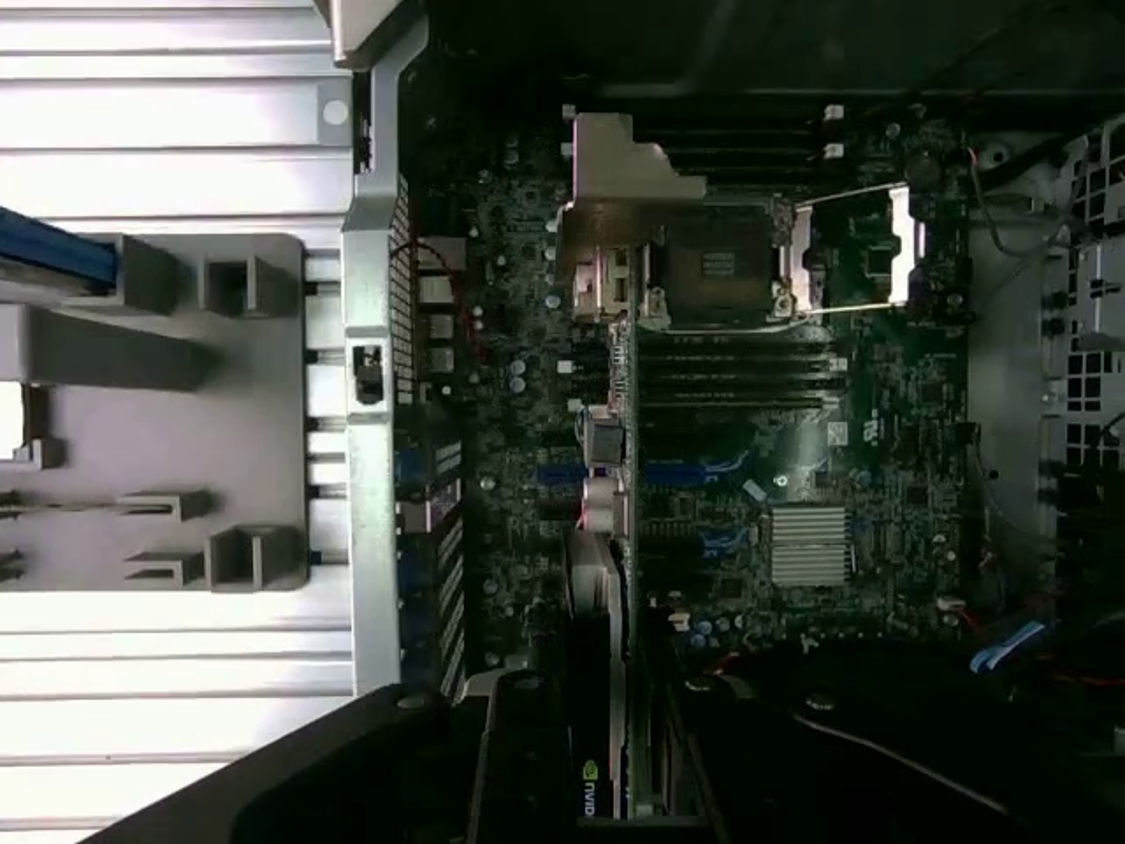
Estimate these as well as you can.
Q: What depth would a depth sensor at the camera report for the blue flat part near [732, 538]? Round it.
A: Approximately 15 inches.
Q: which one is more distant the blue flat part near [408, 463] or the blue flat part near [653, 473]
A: The blue flat part near [653, 473].
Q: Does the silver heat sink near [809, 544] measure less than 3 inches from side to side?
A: Yes.
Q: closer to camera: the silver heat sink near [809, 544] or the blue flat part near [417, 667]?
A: The blue flat part.
